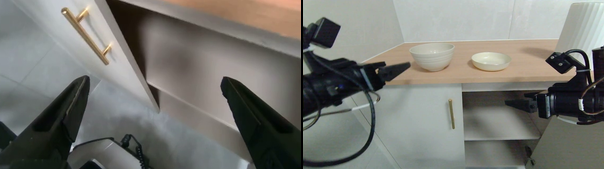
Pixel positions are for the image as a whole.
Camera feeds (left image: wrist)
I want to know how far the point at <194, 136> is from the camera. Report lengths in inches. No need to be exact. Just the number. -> 30
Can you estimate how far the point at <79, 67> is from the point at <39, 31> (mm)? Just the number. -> 260
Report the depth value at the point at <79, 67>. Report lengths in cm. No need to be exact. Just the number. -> 85
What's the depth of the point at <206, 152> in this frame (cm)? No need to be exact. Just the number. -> 73
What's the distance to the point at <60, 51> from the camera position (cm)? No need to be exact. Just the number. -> 73
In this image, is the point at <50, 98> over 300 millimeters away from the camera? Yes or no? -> Yes
